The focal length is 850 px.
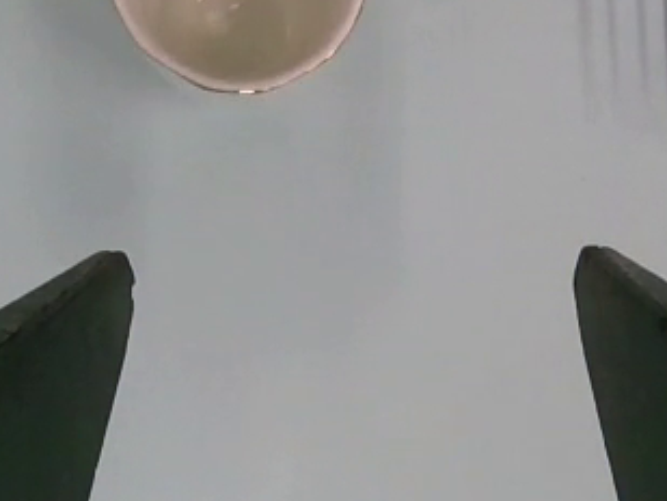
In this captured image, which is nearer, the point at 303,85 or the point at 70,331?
the point at 70,331

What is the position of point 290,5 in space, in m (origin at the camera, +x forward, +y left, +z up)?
(0.371, 0.019, 0.110)

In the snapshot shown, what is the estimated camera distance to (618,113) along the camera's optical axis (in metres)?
0.40

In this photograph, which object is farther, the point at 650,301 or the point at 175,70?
the point at 175,70

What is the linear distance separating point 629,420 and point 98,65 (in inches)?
12.19

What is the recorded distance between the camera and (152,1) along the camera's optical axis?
297 mm

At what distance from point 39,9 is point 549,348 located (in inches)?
11.05

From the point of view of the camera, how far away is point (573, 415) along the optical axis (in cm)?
40.5

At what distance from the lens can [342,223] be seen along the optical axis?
0.39 m

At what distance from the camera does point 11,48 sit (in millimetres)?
369

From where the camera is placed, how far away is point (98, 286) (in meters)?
0.13

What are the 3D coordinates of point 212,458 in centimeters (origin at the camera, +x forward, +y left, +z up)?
(38.8, 5.4, -9.2)

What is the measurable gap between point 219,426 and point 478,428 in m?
0.12

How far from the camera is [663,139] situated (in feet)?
1.33

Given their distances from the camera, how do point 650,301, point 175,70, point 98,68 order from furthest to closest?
point 98,68
point 175,70
point 650,301

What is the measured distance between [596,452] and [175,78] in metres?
0.26

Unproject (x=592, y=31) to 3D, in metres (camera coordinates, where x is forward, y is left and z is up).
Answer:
(0.398, -0.126, 0.107)

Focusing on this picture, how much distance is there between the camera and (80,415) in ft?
0.41

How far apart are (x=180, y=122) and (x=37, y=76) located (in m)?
0.07

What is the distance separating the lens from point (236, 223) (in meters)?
0.38

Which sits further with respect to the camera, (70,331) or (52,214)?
(52,214)

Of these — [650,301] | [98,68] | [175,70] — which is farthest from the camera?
[98,68]

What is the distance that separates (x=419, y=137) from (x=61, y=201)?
16.4 centimetres
